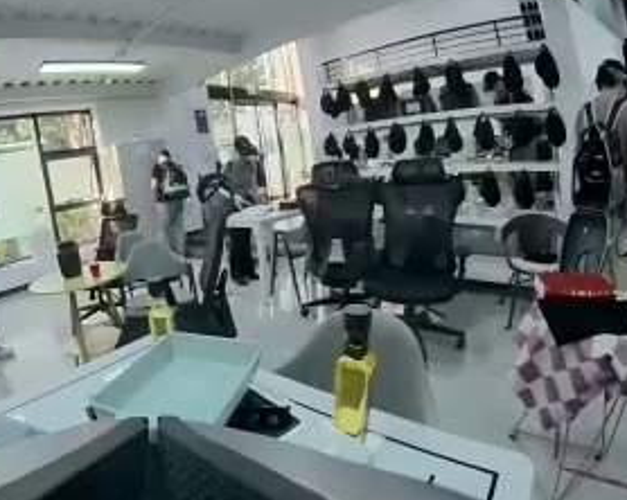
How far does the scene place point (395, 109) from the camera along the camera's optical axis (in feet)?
10.258

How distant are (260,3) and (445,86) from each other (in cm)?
201.7

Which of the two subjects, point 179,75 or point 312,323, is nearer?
point 312,323

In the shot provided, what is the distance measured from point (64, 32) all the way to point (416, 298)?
351.0cm

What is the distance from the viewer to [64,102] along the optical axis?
12.312 ft

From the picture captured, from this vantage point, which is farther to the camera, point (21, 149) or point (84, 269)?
point (21, 149)

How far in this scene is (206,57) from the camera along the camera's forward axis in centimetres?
432.3

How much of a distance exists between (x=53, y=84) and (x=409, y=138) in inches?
178.32

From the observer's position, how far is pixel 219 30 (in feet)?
12.111

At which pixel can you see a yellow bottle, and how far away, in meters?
(355,379), 0.446 meters

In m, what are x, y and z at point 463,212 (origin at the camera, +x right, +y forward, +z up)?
(1.304, 3.164, 0.311)

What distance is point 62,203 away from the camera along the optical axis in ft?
13.341

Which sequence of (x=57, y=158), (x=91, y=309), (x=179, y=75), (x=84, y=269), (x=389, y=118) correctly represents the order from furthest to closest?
(x=179, y=75)
(x=57, y=158)
(x=389, y=118)
(x=91, y=309)
(x=84, y=269)

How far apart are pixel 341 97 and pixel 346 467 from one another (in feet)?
11.505

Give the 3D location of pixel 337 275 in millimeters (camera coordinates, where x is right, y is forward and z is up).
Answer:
(158, 2386, -169)

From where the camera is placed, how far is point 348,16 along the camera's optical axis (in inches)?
140.86

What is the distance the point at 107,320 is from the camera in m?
2.596

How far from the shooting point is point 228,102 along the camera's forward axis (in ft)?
18.488
